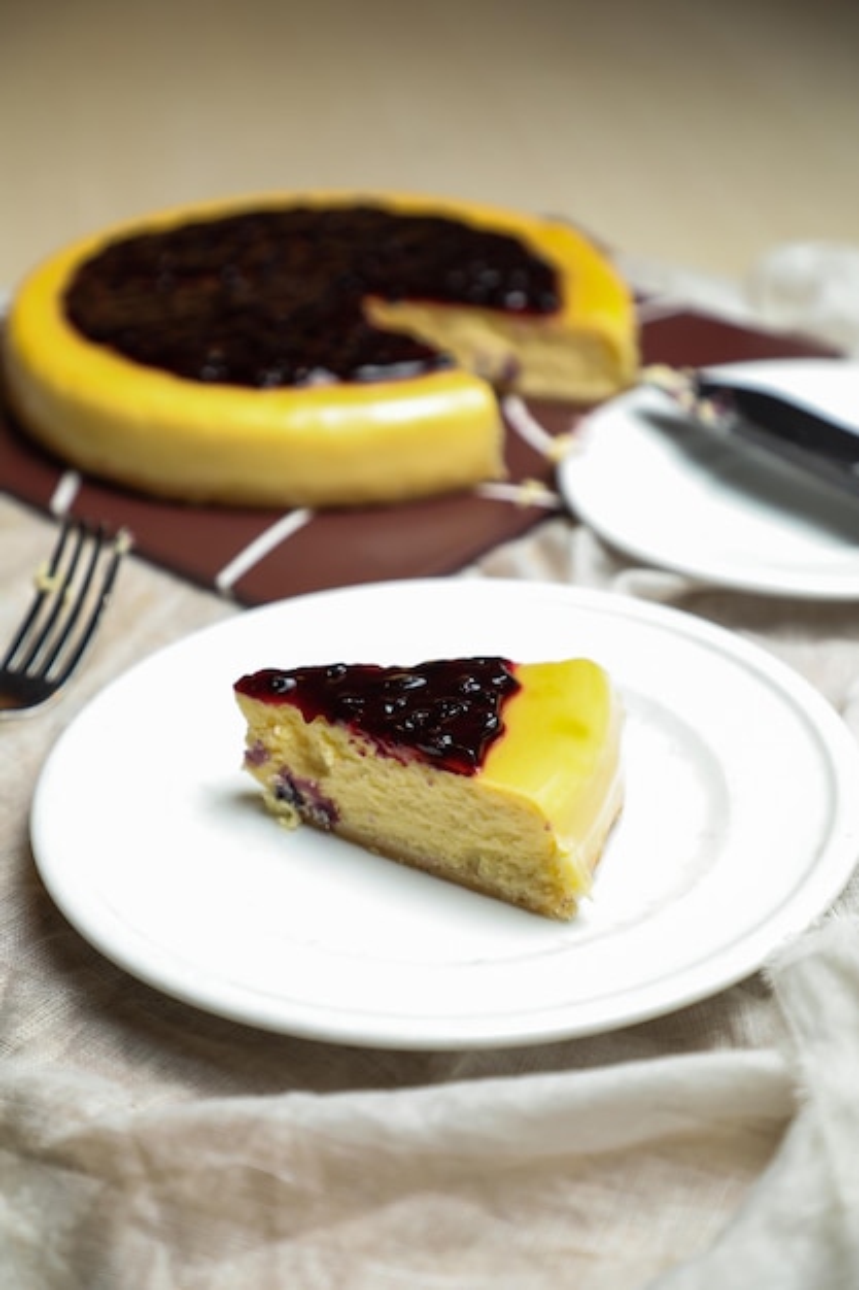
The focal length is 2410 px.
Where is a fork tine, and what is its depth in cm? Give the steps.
Location: (95, 606)
Edge pixels: (60, 683), (120, 532)
Size in the image = √((120 − 60)² + (683 − 532)²) = 162 px
Real size ≈ 4.4 cm
Distance = focal length × real size ÷ size in the image = 2410 × 4.4 ÷ 162 = 65.5 cm
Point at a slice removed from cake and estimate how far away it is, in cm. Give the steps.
Location: (450, 765)
Edge pixels: (248, 724), (619, 802)
Size in the image = √((619 − 248)² + (802 − 724)²) = 379 px
Real size ≈ 8.6 cm
Distance = focal length × real size ÷ size in the image = 2410 × 8.6 ÷ 379 = 54.7 cm
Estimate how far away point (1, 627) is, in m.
0.670
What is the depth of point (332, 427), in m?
0.729
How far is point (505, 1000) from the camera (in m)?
0.504
